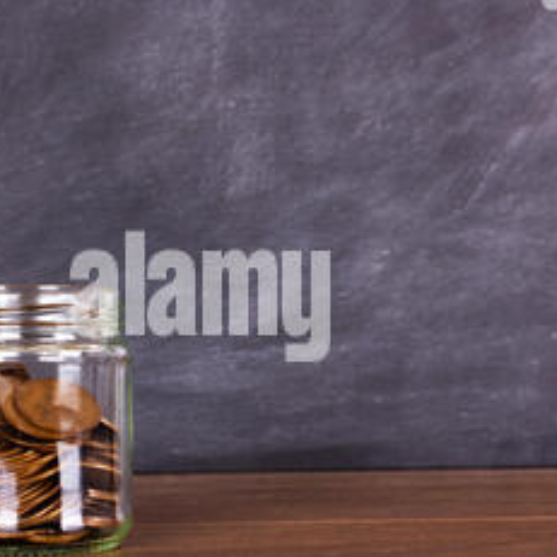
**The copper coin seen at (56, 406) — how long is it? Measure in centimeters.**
2.6

